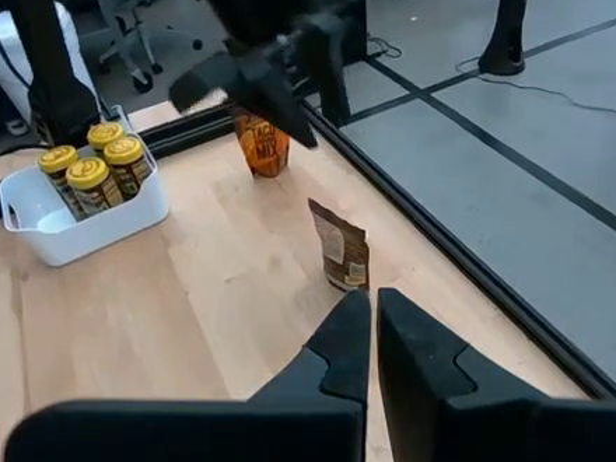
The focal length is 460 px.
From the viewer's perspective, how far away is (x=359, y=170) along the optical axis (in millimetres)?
692

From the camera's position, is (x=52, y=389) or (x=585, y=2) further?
(x=585, y=2)

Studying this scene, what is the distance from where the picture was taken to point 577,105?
7.211 feet

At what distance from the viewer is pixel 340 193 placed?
0.662 m

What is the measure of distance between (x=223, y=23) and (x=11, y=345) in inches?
17.90

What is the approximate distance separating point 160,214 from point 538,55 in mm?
2687

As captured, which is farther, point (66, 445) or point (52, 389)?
point (52, 389)

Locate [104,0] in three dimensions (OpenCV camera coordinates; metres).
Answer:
(-1.098, -1.244, 2.473)

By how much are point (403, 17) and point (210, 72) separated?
3276mm

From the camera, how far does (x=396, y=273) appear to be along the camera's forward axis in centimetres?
55.0

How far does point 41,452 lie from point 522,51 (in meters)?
3.096

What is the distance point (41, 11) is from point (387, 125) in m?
1.893

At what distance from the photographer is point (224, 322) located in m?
0.530

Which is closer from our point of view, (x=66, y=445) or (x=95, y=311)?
(x=66, y=445)

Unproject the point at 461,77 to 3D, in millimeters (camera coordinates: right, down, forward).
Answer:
(863, -861, 2509)

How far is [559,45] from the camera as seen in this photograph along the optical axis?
2.645 meters

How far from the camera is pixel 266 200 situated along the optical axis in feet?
2.193

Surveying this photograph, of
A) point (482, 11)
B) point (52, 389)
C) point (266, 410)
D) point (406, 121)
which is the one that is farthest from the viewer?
point (482, 11)

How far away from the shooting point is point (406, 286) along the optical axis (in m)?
0.535

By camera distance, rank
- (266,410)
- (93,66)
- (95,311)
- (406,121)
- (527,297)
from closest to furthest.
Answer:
(266,410)
(95,311)
(527,297)
(406,121)
(93,66)

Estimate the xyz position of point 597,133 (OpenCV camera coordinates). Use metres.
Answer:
(1.330, -0.447, 2.021)

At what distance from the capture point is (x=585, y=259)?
5.053 ft

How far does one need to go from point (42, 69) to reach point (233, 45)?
36.7 cm
